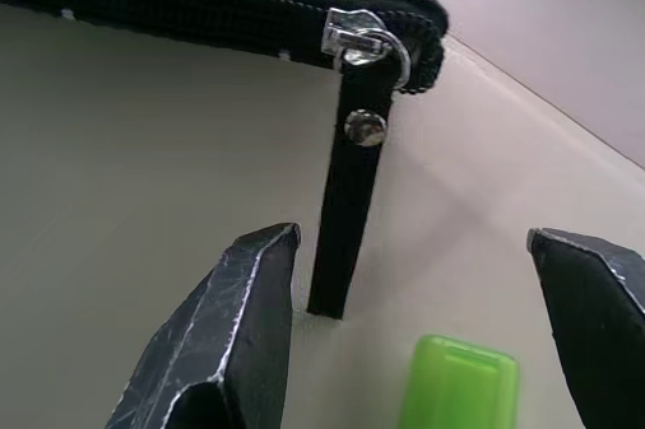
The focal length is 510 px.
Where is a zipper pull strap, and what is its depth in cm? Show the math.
Location: (358, 38)
Edge pixels: (324, 30), (410, 60)
Apparent size = sqrt((410 - 324)^2 + (60 - 30)^2) = 91 px
Real size: about 1.6 cm
Distance = focal length * real size / apparent size = 510 * 1.6 / 91 = 9.0 cm
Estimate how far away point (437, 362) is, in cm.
10.6
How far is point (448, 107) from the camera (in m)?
0.150
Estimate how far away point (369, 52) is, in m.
0.089
